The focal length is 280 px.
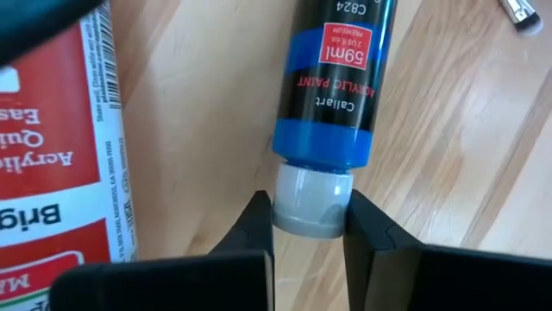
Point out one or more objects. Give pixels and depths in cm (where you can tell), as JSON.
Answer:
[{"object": "blue paint tube", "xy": [335, 82], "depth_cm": 8.5}, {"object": "brush", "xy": [522, 10]}, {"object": "wooden table", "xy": [207, 112], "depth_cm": 10.7}]

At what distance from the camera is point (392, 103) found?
12.9 centimetres

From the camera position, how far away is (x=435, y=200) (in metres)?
0.144

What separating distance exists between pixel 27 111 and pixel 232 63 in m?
0.067

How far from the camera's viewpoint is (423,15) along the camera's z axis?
127mm

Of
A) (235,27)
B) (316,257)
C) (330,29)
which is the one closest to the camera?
(330,29)

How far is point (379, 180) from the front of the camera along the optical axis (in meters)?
0.133

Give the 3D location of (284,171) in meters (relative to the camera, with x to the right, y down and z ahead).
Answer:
(0.002, 0.004, 0.094)

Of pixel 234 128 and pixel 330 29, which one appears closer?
pixel 330 29

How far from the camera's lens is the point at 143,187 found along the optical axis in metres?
0.105

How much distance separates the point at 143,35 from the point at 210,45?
23mm

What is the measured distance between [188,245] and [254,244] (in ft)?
0.191

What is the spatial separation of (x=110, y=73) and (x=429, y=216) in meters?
0.152

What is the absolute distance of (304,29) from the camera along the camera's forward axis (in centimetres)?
8.8

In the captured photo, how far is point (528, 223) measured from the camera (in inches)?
6.52

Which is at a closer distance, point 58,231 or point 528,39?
point 58,231

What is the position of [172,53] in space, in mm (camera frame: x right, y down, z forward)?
(-39, -38, 101)

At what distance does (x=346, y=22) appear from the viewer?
0.273 ft
